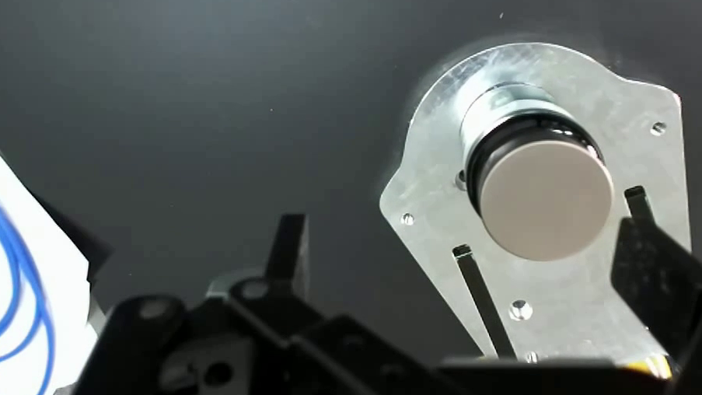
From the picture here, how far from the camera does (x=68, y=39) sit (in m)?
0.391

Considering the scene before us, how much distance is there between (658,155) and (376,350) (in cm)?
30.9

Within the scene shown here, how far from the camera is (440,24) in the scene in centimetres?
34.8

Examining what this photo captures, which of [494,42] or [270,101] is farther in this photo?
[270,101]

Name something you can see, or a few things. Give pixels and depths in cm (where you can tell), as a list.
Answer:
- silver metal plate [604,287]
- bottle [546,200]: 23.8 cm

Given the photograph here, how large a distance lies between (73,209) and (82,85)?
99 millimetres

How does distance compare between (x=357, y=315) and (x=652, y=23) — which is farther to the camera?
(x=357, y=315)

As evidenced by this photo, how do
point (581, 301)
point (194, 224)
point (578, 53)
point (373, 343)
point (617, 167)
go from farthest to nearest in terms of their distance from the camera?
point (194, 224)
point (581, 301)
point (617, 167)
point (578, 53)
point (373, 343)

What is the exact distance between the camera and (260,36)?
14.48 inches

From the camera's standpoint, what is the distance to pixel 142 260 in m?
0.445

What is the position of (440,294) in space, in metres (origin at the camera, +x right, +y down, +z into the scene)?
(0.065, 0.070, 0.416)

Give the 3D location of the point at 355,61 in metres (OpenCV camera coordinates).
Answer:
(0.003, -0.088, 0.364)

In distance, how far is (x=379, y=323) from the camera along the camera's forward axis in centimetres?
43.3

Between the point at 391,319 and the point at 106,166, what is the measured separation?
0.785ft

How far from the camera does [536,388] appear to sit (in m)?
0.092

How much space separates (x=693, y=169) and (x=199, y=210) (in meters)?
0.335

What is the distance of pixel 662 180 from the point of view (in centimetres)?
34.3

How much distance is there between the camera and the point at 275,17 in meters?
0.362
